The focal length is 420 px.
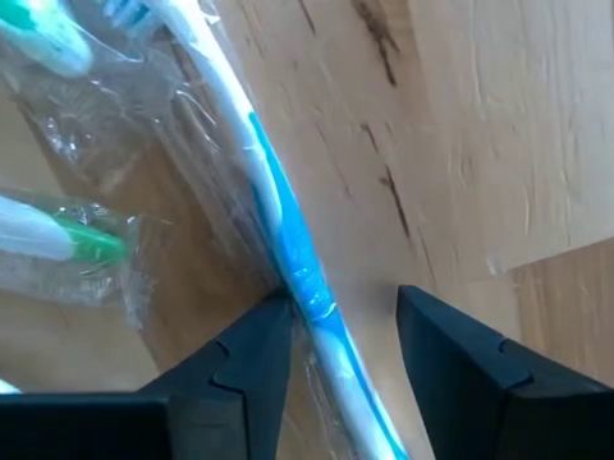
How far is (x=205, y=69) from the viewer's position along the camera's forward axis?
82 millimetres

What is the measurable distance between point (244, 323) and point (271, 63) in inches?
2.14

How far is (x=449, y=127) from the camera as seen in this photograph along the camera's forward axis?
0.095 meters

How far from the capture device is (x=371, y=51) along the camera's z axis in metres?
0.089

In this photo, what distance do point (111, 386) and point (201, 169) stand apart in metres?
0.062

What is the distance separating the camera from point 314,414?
0.118m

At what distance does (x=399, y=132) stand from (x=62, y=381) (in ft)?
0.340

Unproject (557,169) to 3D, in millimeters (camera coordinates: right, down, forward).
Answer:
(62, -15, 101)

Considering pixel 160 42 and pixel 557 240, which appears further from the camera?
pixel 557 240

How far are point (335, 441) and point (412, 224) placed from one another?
69 millimetres

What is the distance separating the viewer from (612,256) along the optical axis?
0.110 m

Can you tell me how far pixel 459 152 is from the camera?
0.320ft

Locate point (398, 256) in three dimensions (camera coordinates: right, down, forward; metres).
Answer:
(0.023, 0.007, 0.105)

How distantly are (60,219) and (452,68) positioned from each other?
93 mm

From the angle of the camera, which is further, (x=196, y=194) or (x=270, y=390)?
(x=196, y=194)

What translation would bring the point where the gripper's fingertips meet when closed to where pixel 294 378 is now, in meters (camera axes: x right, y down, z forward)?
(-0.015, 0.022, 0.003)

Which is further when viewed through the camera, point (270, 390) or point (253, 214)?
point (253, 214)

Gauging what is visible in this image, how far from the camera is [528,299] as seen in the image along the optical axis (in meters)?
0.112

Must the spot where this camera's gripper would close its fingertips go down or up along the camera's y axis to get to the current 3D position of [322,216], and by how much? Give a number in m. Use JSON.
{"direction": "up", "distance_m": 0.021}

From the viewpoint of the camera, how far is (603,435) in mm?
41

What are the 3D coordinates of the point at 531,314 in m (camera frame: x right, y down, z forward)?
(0.062, 0.024, 0.114)

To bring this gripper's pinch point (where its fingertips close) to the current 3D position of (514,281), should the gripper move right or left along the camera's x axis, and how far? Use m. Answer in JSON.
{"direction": "right", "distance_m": 0.044}

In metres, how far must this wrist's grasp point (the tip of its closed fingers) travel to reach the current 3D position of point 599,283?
0.069

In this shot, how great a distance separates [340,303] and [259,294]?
0.070ft

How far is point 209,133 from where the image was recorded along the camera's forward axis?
9.2 cm
